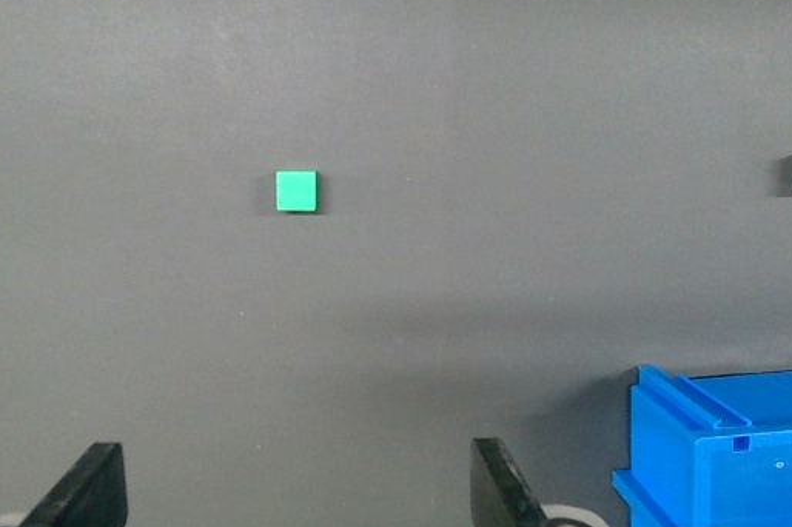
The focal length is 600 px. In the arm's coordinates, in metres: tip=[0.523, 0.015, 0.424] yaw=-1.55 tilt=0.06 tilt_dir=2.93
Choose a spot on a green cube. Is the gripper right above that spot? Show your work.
Green cube: at (296, 187)
Where the gripper would land: (333, 253)
Offset right in the image: about -0.033 m
Offset up in the image: about 0.067 m
Image right, in the arm's axes = (cos(yaw), sin(yaw)) = (cos(-1.55), sin(-1.55)) = (0.021, -1.000)
Image up, in the arm's axes = (-sin(yaw), cos(yaw)) = (1.000, 0.021)
Move = offset right * image right + offset up * image up = -0.033 * (0.021, -1.000) + 0.067 * (1.000, 0.021) = (0.066, 0.034) m
Target = tip + move = (0.523, 0.015) + (0.066, 0.034) = (0.589, 0.049) m
Length of the move = sqrt(0.066^2 + 0.034^2) = 0.074 m
Lined up (within 0.02 m)? 0.074 >= 0.02, so no
